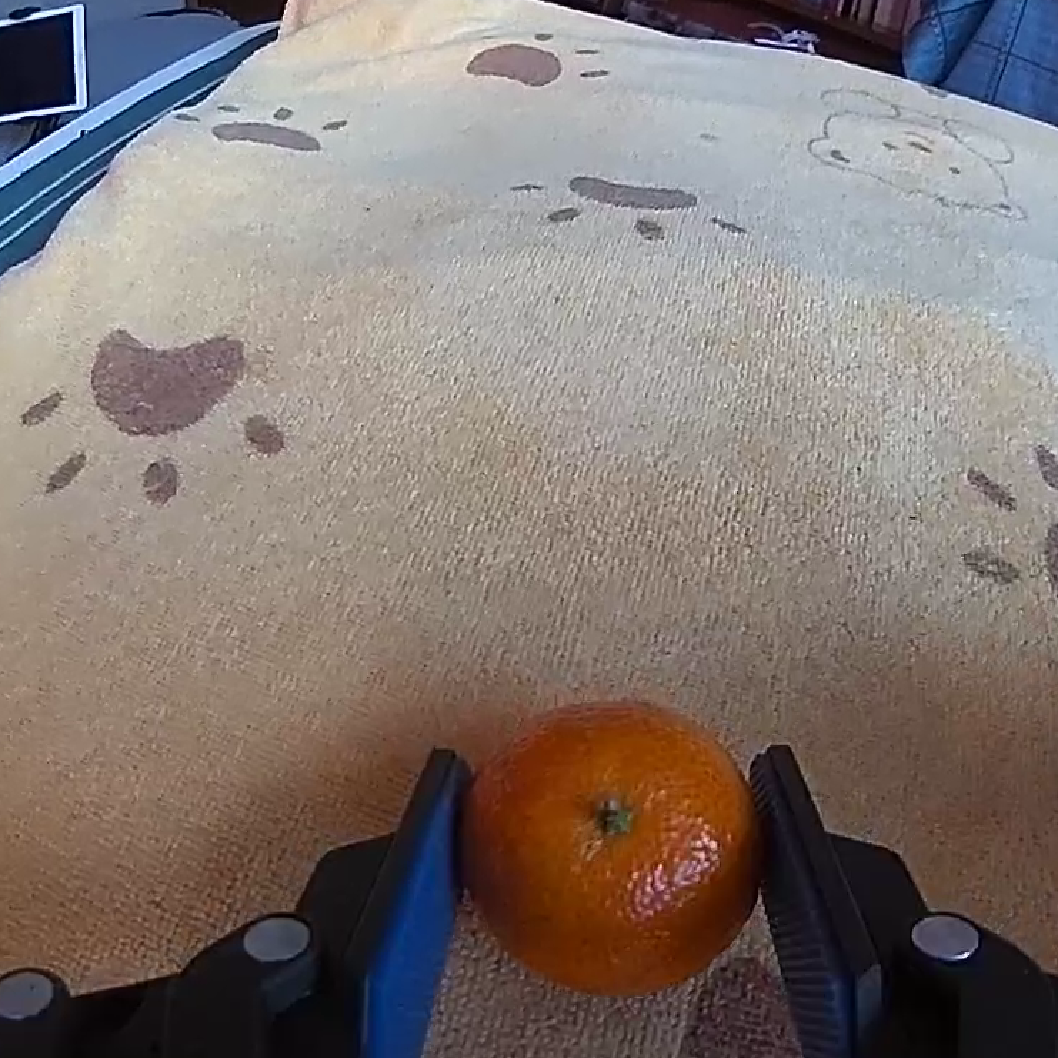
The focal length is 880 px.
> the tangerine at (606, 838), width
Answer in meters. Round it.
0.04 m
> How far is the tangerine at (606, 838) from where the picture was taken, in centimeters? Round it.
10 cm
